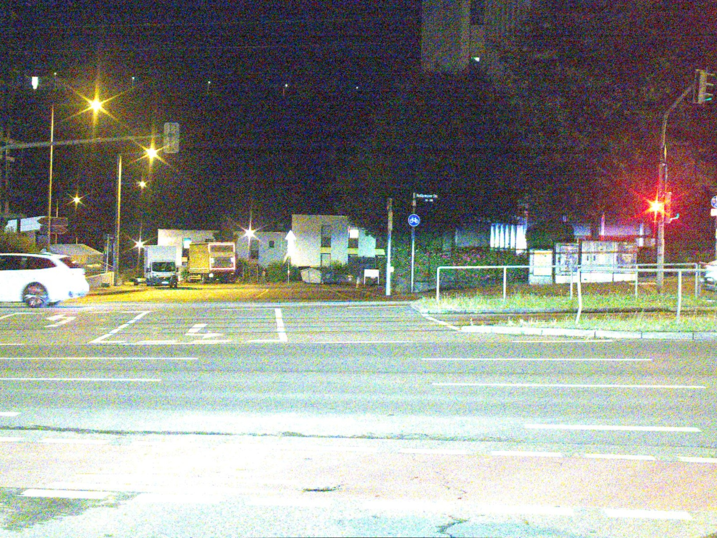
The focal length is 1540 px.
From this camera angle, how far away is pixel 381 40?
3091 centimetres

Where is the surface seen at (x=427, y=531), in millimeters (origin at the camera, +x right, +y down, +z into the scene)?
(382, 1450, 8549)

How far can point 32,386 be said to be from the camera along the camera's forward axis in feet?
54.2

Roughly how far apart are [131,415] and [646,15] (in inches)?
1617

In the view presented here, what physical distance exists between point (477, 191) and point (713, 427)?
44585mm

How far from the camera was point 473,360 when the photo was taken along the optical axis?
2025 cm

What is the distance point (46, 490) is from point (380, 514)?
214 centimetres

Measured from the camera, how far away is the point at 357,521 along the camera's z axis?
29.0ft

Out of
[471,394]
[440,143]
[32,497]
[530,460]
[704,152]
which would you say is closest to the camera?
[32,497]

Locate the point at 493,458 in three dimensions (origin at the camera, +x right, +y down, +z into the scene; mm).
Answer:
(1004, 1406, 11445)

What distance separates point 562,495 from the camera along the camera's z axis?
9877 mm

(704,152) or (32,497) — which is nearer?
(32,497)

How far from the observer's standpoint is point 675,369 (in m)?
19.1

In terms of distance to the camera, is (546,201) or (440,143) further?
(440,143)

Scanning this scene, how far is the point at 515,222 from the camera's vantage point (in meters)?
68.1

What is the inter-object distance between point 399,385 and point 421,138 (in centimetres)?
4219

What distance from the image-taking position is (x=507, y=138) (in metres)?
59.1

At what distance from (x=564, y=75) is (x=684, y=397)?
38.3 metres

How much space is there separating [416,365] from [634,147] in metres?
33.1

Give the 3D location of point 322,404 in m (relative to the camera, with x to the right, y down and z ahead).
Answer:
(-0.35, 1.32, 15.05)

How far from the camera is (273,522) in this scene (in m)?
8.72

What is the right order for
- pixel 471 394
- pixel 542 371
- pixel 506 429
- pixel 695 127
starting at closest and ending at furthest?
pixel 506 429, pixel 471 394, pixel 542 371, pixel 695 127

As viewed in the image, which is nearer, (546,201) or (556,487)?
(556,487)
